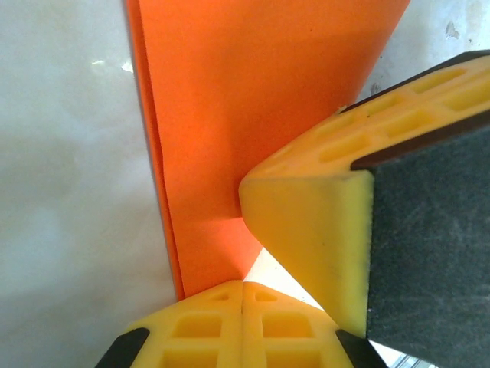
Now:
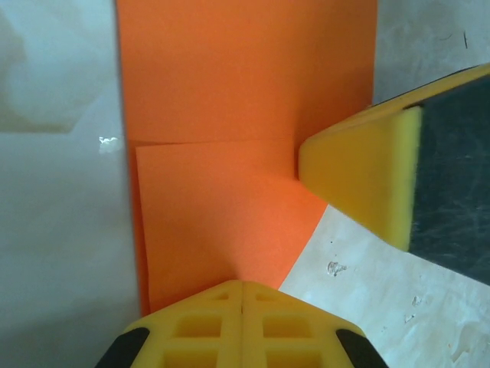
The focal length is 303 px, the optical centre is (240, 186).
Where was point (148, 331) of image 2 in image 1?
on the gripper
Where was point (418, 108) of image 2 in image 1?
moved
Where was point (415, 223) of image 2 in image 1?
moved
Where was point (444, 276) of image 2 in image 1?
hidden
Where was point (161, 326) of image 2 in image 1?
on the gripper
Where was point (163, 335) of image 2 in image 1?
on the gripper
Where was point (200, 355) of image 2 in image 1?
on the gripper
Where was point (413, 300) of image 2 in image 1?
hidden
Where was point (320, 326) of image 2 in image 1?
on the gripper
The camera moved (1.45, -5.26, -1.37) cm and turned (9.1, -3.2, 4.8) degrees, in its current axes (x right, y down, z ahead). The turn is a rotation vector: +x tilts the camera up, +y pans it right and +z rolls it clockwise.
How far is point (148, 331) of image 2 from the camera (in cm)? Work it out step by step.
Match in image 1: it moves with the camera, so can't triangulate
Depth by eye ≈ 6.3 cm
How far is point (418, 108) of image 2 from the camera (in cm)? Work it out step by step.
Match in image 1: it moved, so can't triangulate
Depth by eye ≈ 6.1 cm
